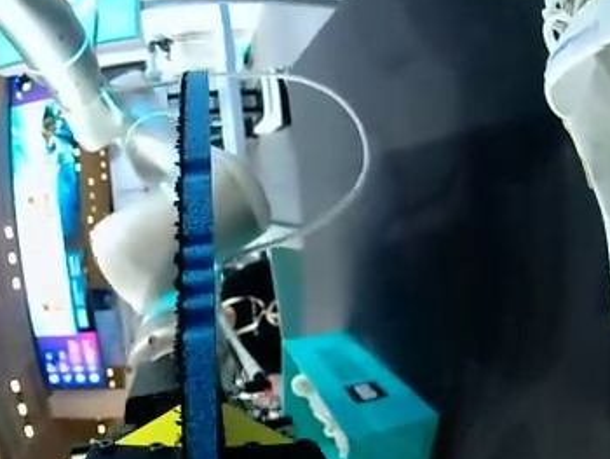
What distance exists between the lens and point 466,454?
36.7 centimetres

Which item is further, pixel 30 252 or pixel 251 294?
pixel 30 252

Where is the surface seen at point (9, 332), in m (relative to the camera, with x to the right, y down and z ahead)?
(-4.645, 1.614, 4.334)

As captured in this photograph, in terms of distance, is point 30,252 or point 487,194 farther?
point 30,252

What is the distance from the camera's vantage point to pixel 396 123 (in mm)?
524

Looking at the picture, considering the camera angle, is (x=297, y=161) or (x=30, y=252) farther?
(x=30, y=252)

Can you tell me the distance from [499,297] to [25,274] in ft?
22.142

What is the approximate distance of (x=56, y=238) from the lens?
5.106 meters

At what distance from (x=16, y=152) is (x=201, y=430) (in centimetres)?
677.8

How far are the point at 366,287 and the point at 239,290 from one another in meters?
1.107

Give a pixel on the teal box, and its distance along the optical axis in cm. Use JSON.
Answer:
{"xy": [365, 431], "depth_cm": 40.8}

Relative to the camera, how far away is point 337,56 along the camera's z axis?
2.209 ft

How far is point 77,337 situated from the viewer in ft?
17.341

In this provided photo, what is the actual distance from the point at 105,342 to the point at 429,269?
21.000 ft

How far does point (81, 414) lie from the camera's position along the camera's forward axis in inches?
205.58

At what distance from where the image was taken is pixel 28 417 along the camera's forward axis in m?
4.282

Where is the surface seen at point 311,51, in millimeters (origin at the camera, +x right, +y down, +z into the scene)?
(35, -413, 797)

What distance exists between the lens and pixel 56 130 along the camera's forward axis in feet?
16.208
